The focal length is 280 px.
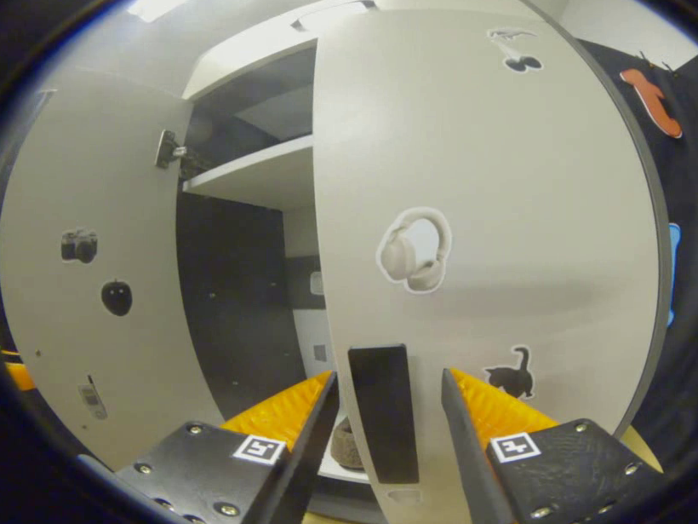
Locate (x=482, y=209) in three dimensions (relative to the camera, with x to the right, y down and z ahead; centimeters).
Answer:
(8.1, -3.7, 15.0)

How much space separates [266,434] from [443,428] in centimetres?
14.3

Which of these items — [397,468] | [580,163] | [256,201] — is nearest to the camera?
[580,163]

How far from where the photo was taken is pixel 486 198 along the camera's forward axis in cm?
14.9

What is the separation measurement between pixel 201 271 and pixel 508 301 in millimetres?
356

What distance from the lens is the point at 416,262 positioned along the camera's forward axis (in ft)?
0.541

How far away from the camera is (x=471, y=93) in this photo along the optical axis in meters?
0.147

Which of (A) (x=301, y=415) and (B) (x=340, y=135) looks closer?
(A) (x=301, y=415)

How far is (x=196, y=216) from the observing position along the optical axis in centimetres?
33.2

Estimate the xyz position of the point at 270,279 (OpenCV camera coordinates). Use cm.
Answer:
(-15.1, 3.6, 50.5)

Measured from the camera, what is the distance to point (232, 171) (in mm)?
285

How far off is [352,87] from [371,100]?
25mm

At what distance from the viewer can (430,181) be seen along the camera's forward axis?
160 mm

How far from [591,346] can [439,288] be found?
0.407 ft

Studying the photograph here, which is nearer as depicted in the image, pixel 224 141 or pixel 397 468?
pixel 397 468

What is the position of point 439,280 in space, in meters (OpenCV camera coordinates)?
(0.055, 0.013, 0.160)

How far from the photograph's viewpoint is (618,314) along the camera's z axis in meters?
0.116

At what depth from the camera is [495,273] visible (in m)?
0.148

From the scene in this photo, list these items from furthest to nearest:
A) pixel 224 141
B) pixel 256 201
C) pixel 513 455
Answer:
pixel 256 201
pixel 224 141
pixel 513 455

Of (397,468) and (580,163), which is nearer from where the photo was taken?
(580,163)

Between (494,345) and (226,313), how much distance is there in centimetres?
35.7

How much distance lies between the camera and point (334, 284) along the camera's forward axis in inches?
7.23

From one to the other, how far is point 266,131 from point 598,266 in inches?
23.04
